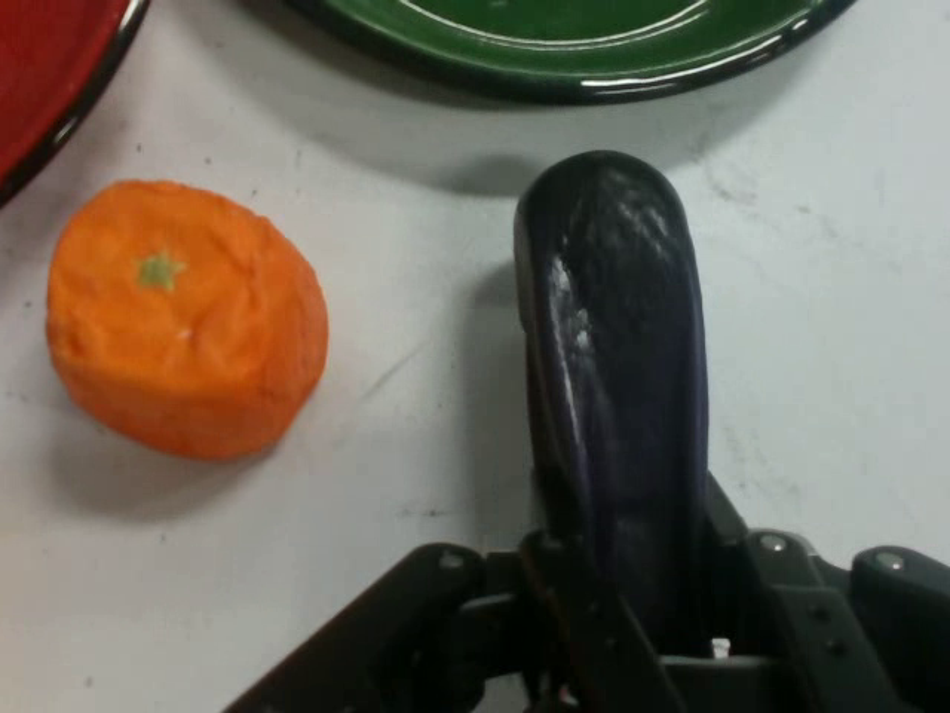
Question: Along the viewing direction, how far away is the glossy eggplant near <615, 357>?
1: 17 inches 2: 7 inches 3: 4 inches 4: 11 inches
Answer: 2: 7 inches

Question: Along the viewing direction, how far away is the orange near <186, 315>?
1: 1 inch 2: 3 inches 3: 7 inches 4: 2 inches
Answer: 3: 7 inches

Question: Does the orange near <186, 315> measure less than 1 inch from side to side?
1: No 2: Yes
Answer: 1: No

